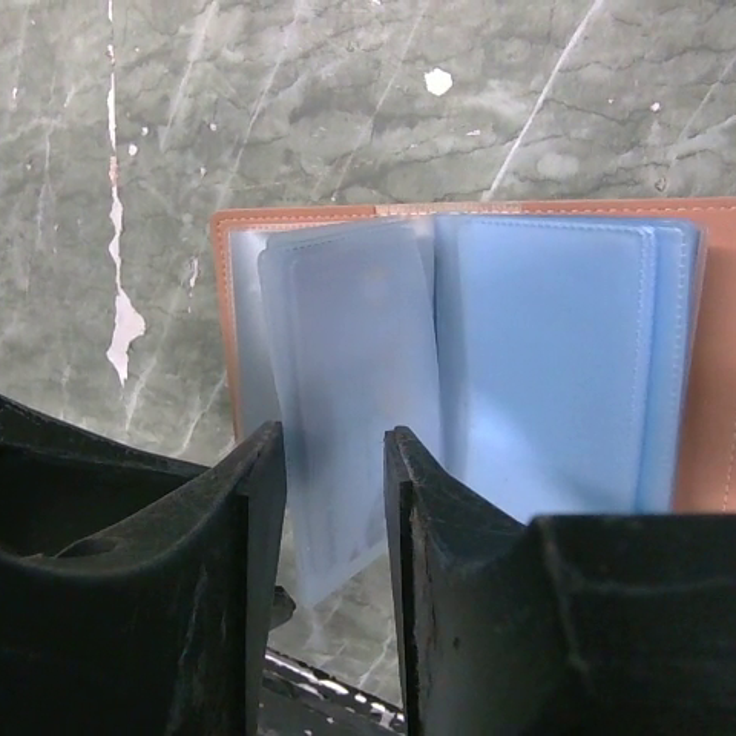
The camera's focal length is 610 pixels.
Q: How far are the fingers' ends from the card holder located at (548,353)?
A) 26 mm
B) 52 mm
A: B) 52 mm
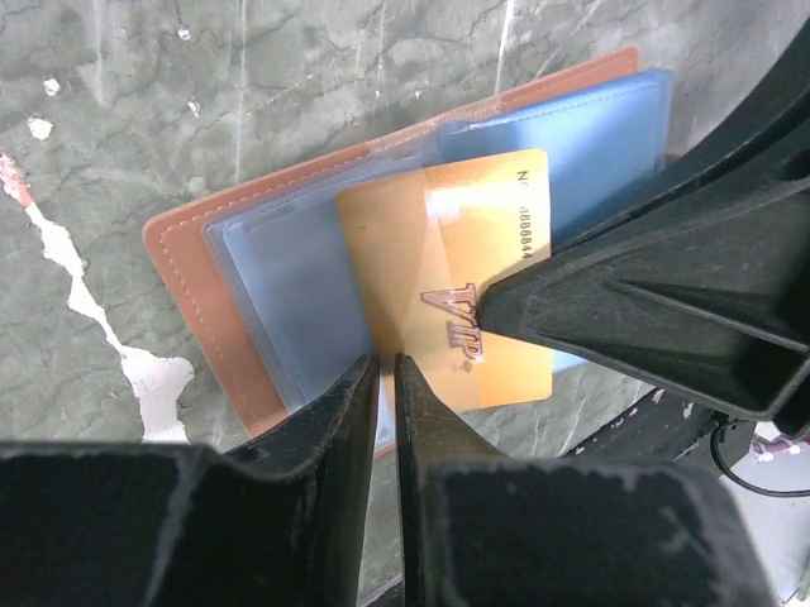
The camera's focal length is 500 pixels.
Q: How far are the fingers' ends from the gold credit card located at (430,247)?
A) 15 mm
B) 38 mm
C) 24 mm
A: B) 38 mm
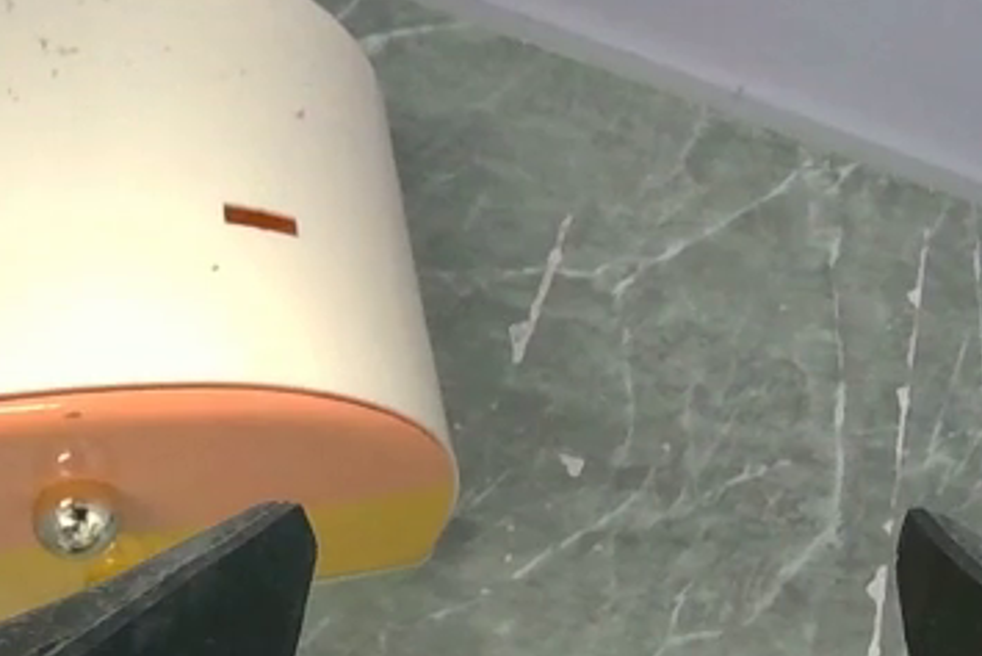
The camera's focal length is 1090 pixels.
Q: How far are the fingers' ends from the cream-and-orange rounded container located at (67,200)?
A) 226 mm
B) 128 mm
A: A) 226 mm
